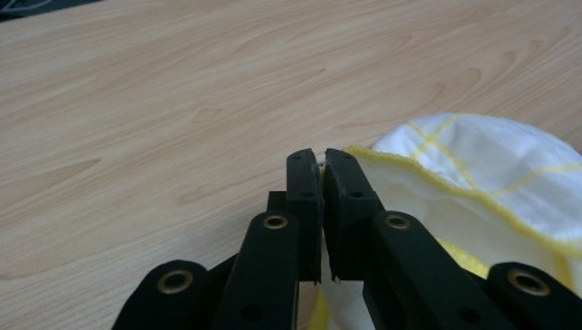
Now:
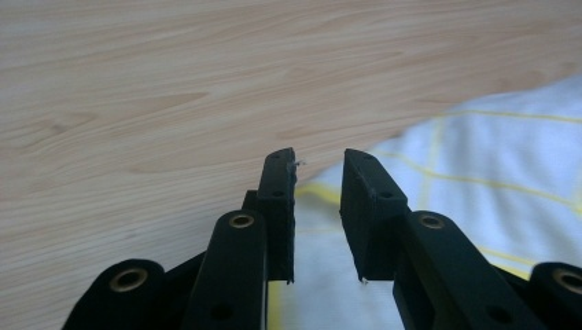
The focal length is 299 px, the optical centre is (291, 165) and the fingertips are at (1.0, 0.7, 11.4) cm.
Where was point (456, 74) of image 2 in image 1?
[386, 86]
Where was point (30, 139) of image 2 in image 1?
out of view
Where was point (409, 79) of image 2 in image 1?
[333, 101]
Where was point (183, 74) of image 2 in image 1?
[73, 140]
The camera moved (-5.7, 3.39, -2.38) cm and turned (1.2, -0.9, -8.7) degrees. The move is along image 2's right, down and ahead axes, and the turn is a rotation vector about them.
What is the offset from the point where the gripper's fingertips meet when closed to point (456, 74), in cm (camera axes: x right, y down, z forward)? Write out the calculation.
In image 1: (386, 86)
Lens distortion: small
Without the rotation = (386, 86) rotated by (-1.2, 0.9, 8.7) degrees = (401, 108)
Disparity in x = 401 - 456 = -55 px
Pixels from centre = 401 - 291 = 110 px
Depth = (focal length × move right - pixels from centre × move ahead) / disparity = (299 × (-5.7) - 110 × (-2.38)) / (-55) = (-1704.3 - (-261.8)) / (-55) = -1442.5 / (-55) = 26.2 cm
Right of the camera = (x - centre x) × depth / focal length = (456 - 291) × 26.2 / 299 = 14.5 cm
Down from the camera = (y - centre y) × depth / focal length = (74 - 165) × 26.2 / 299 = -8.0 cm
Offset = (right, down, depth) - fingertips = (14.5, -8.0, 26.2) - (1.0, 0.7, 11.4) = (13.5, -8.7, 14.8) cm
Between the fingers? no
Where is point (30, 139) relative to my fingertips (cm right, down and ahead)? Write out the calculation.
In image 1: out of view, so can't triangulate
Depth ≈ 17.7 cm
Right of the camera ≈ -15.6 cm
Down from the camera ≈ -1.5 cm
Offset = (right, down, depth) - fingertips = (-15.6, -1.5, 17.7) - (1.0, 0.7, 11.4) = (-16.6, -2.2, 6.3) cm
Between the fingers? no
